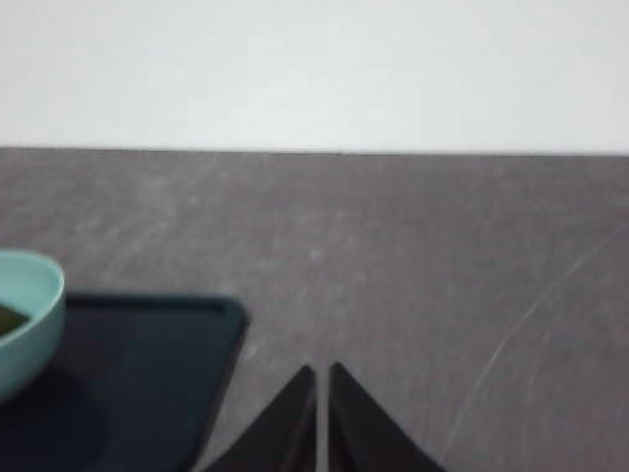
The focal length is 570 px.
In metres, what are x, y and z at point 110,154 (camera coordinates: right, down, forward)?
(-0.257, -0.103, 0.723)

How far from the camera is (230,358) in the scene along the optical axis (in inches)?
13.77

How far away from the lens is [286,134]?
0.708 m

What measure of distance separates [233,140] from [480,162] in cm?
30.3

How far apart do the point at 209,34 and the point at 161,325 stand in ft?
1.350

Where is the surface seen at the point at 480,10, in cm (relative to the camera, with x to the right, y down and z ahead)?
(18.2, -24.7, 62.8)

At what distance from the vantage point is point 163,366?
0.341 m

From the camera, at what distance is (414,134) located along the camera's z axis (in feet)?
2.272

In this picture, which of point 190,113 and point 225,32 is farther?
point 190,113

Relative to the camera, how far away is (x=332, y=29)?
2.138ft

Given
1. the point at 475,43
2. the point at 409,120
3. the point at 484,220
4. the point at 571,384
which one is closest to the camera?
the point at 571,384

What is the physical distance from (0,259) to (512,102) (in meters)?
0.552

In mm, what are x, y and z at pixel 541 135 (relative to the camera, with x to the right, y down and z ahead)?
(269, -120, 677)

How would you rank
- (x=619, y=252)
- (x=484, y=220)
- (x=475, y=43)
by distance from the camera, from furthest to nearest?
(x=475, y=43), (x=484, y=220), (x=619, y=252)

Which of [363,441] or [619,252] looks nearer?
[363,441]

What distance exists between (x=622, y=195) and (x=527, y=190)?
0.293ft

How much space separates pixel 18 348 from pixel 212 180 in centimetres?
37.1

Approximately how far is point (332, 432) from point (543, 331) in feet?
0.989

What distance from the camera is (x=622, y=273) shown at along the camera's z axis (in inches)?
16.99

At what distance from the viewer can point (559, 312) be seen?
1.270ft

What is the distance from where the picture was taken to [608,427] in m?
0.295

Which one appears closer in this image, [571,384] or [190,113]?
[571,384]

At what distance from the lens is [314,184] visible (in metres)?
0.619
